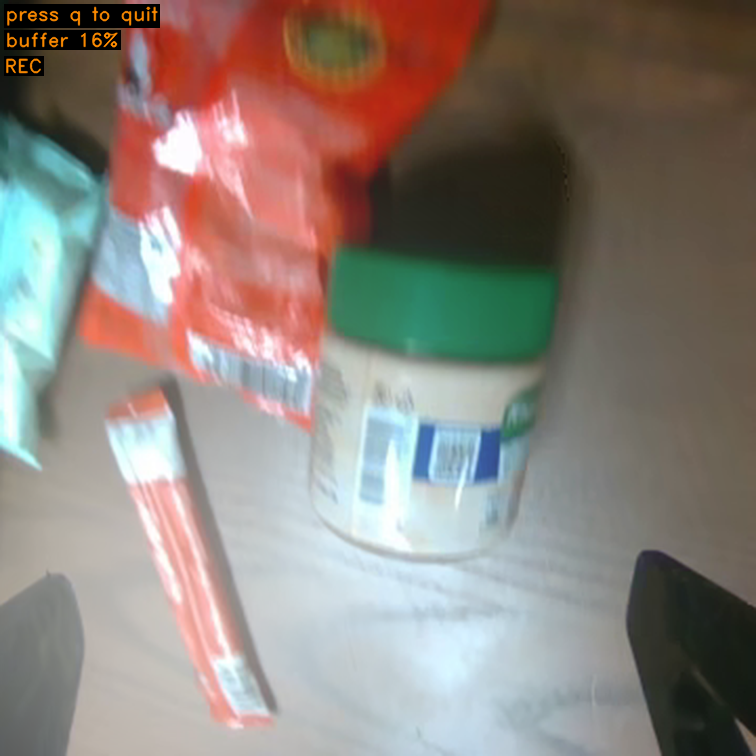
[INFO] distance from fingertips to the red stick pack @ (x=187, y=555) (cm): 19.7
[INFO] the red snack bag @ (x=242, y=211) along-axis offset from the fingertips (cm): 13.6
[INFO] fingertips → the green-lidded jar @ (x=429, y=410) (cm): 8.9
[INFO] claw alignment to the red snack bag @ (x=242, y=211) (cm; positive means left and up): (3.0, 3.1)
